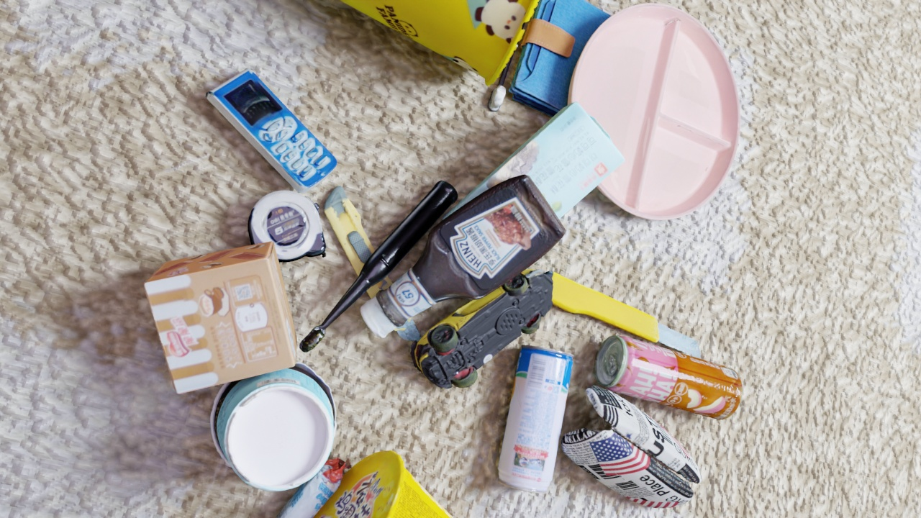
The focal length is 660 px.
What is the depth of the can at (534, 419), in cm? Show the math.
Opposite edges: (548, 349), (521, 489)
Real span: about 13.9 cm
Apparent span = sqrt((548 - 521)^2 + (489 - 349)^2) = 143 px
Distance = focal length * real span / apparent span = 660 * 13.9 / 143 = 64.2 cm
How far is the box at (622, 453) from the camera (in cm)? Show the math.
Opposite edges: (586, 396), (700, 481)
Real span: about 14.1 cm
Apparent span = sqrt((700 - 586)^2 + (481 - 396)^2) = 142 px
Distance = focal length * real span / apparent span = 660 * 14.1 / 142 = 65.5 cm
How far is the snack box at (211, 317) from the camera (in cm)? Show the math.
Opposite edges: (156, 329), (287, 298)
Real span: about 11.1 cm
Apparent span = sqrt((287 - 156)^2 + (329 - 298)^2) = 135 px
Distance = focal length * real span / apparent span = 660 * 11.1 / 135 = 54.3 cm
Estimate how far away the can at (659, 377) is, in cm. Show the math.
Opposite edges: (596, 357), (741, 398)
Real span: about 15.7 cm
Apparent span = sqrt((741 - 596)^2 + (398 - 357)^2) = 151 px
Distance = focal length * real span / apparent span = 660 * 15.7 / 151 = 68.6 cm
